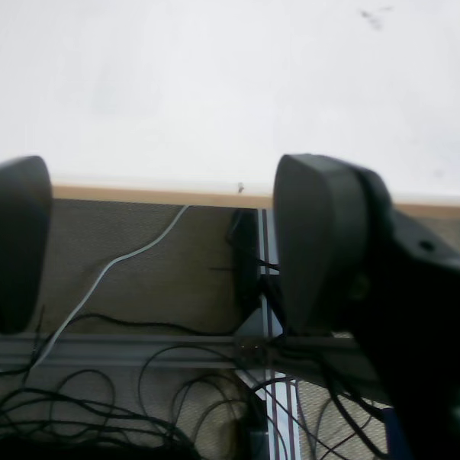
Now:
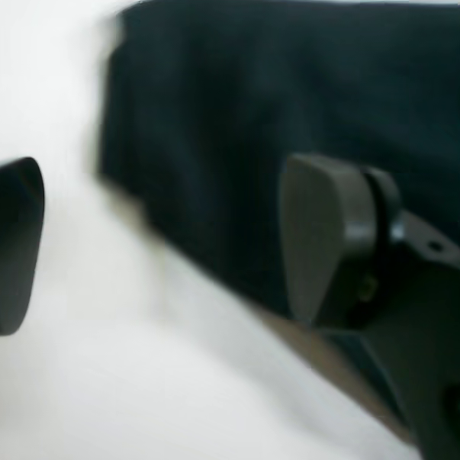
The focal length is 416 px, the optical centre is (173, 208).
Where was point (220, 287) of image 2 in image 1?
out of view
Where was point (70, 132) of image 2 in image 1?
out of view
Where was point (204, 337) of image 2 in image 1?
out of view
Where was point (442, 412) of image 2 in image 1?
on the gripper
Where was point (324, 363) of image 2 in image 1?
out of view
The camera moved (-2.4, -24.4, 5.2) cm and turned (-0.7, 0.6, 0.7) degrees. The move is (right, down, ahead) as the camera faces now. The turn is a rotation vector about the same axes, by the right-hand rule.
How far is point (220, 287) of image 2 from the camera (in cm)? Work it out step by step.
Match in image 1: out of view, so can't triangulate
Depth by eye ≈ 19.0 cm
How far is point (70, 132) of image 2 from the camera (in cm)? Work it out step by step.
Match in image 1: out of view, so can't triangulate
Depth by eye ≈ 21.4 cm
